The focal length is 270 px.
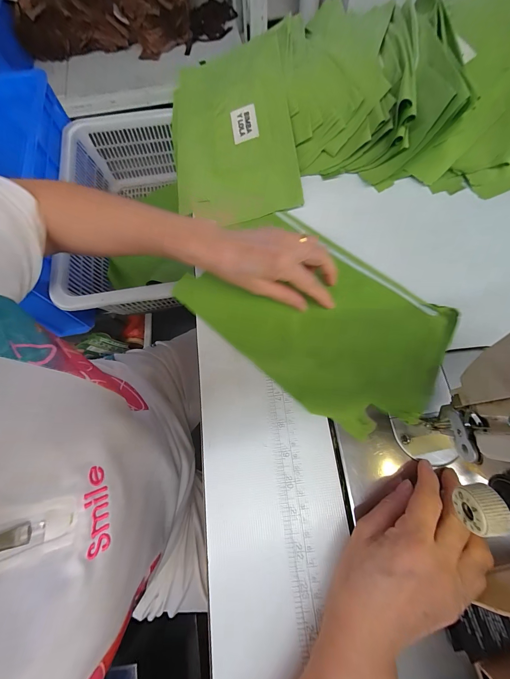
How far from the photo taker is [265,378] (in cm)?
26.7

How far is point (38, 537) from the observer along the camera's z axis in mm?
168

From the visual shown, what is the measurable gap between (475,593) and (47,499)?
0.290 metres

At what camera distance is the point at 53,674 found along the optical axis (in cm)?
14.4

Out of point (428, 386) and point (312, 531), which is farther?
point (428, 386)

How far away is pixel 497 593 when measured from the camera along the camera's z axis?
7.17 inches

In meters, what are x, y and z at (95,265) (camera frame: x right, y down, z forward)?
(-0.323, -0.150, 0.542)

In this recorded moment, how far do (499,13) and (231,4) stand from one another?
6.262 feet

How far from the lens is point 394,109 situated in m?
0.318

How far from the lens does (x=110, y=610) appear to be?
18.4 cm

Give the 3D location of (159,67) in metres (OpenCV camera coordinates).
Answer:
(-0.503, -1.434, 1.405)

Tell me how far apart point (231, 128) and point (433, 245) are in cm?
31.4

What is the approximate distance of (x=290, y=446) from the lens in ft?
0.806

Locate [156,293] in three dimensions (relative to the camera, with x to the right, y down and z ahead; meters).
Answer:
(-0.162, -0.076, 0.438)

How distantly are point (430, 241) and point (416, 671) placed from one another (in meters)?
0.414

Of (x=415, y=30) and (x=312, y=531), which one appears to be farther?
(x=415, y=30)

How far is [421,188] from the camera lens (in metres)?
0.341

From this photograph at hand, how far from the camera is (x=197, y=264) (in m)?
0.262

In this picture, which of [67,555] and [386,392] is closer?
[67,555]

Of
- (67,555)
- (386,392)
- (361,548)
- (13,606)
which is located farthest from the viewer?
(386,392)

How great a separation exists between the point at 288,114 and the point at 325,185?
0.099 metres

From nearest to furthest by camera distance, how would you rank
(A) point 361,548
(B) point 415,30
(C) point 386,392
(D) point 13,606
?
(D) point 13,606 < (A) point 361,548 < (C) point 386,392 < (B) point 415,30

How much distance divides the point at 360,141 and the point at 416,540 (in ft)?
1.346
